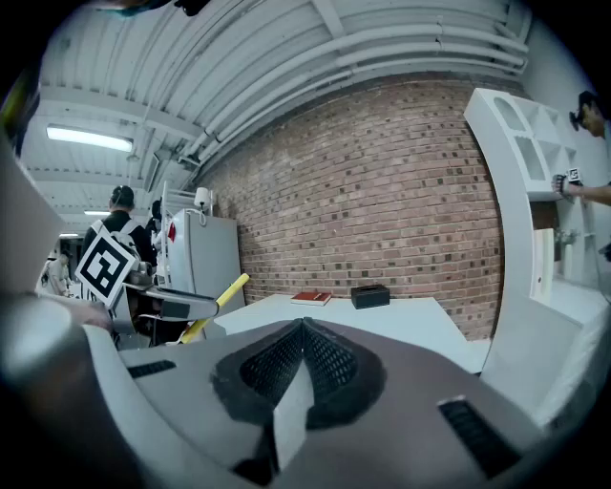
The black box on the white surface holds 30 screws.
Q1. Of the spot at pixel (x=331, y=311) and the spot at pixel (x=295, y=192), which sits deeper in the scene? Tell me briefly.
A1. The farther one is the spot at pixel (x=295, y=192).

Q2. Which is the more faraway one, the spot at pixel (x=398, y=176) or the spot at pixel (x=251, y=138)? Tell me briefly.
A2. The spot at pixel (x=251, y=138), I'd say.

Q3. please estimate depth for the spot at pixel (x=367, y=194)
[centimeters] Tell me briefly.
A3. It's about 86.5 cm away.

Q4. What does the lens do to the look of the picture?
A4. It gives a wide fisheye view, with curved lines and dark corners.

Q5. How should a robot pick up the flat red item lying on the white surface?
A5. Grip it gently by its edges

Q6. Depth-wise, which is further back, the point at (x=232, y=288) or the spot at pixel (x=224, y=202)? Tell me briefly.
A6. I'd go with the spot at pixel (x=224, y=202).

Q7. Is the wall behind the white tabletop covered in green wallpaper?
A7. No

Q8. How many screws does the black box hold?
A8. The black box holds 30 screws.

